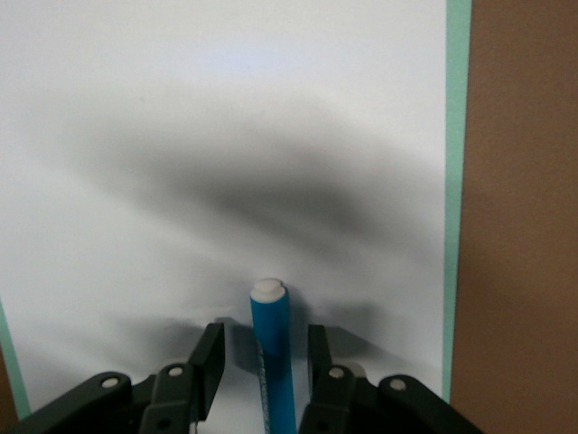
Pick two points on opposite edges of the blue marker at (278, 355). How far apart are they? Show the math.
Physical size ~ 1.4 cm
Endpoints: (260, 357), (291, 355)
Size in pixels = sqrt((291 - 260)**2 + (357 - 355)**2) = 31 px
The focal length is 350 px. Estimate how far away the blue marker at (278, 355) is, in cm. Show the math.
Depth = focal length * physical size / size in pixels = 350 * 1.4 / 31 = 15.8 cm
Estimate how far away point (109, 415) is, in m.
0.100
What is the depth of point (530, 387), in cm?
17.0
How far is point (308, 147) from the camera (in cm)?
14.7
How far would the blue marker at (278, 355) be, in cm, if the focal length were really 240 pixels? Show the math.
Depth = focal length * physical size / size in pixels = 240 * 1.4 / 31 = 10.8 cm
